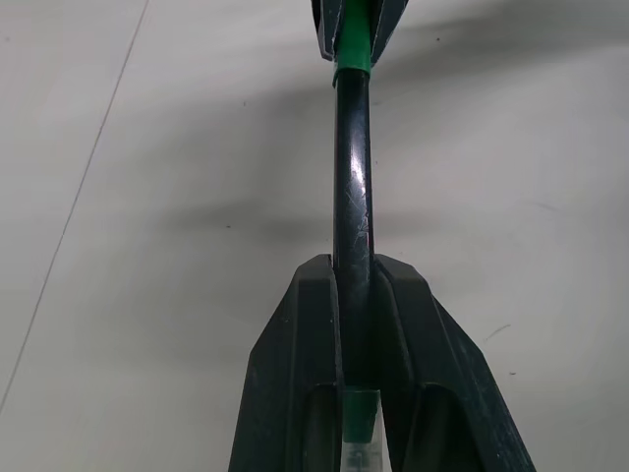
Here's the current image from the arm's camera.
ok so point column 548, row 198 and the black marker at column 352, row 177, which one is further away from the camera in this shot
point column 548, row 198
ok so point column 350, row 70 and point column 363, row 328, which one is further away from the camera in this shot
point column 350, row 70
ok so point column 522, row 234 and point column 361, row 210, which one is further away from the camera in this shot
point column 522, row 234
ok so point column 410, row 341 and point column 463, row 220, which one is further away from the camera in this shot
point column 463, row 220
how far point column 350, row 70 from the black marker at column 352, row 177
approximately 32 mm
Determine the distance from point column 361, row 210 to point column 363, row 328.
approximately 28 mm
